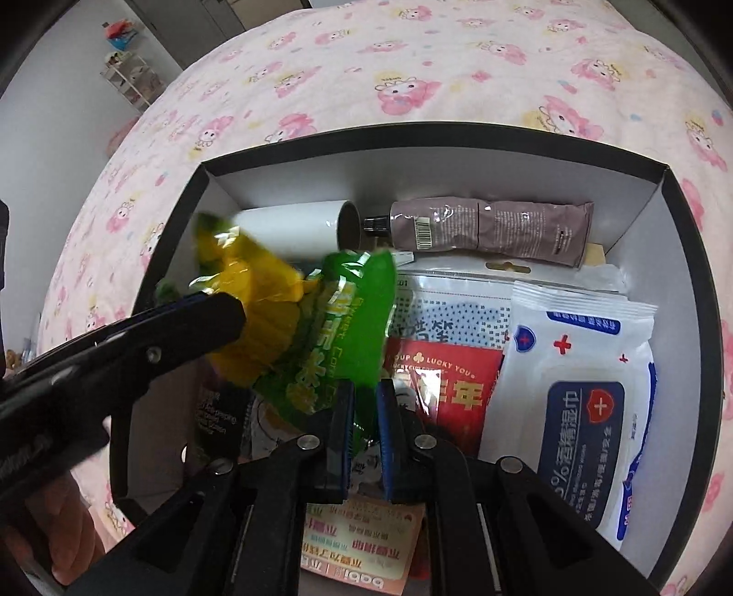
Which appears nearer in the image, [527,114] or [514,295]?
[514,295]

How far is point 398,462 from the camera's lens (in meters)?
0.072

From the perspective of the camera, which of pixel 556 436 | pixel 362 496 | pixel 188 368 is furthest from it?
pixel 188 368

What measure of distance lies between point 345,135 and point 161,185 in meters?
0.419

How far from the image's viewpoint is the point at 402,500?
0.209 feet

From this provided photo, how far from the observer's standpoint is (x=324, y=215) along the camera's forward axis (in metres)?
0.159

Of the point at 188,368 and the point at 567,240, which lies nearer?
the point at 567,240

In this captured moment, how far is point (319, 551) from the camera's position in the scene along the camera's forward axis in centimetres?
10.6

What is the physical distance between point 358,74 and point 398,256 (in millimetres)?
313

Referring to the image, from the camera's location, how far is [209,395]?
167 millimetres

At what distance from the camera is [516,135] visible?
9.5 centimetres

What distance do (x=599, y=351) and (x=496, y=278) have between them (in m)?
0.070

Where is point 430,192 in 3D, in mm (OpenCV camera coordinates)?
(39, -70, 149)

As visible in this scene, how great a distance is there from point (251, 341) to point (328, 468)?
0.076m

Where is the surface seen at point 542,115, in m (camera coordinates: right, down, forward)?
(0.186, -0.205, 0.193)

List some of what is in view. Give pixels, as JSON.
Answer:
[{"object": "open box", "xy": [678, 193]}]

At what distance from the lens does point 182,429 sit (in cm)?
16.0

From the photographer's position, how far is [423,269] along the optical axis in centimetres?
15.6
